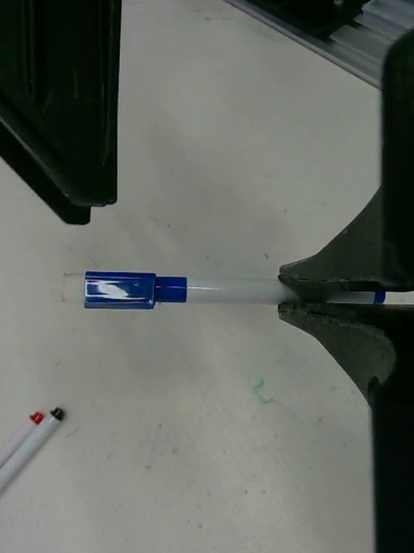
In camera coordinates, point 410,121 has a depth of 3.1 cm.
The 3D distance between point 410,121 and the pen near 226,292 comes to 11.2 cm.
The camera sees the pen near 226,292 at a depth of 14.1 cm.
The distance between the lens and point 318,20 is 38.3 cm.
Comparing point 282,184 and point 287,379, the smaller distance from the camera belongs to point 287,379.
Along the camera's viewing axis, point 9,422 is 29.3 cm out.
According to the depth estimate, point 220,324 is 28.3 cm from the camera.
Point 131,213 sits 35.0 cm from the camera.
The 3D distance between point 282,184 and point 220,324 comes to 12.1 cm.
